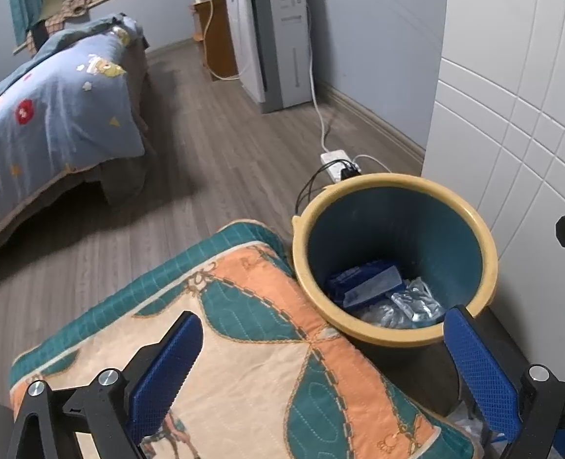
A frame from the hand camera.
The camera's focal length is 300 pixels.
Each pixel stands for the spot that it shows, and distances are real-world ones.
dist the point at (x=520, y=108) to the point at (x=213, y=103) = 1.330 metres.
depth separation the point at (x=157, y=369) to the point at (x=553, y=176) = 0.201 metres.
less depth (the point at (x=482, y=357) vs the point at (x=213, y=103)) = The point at (x=482, y=357).
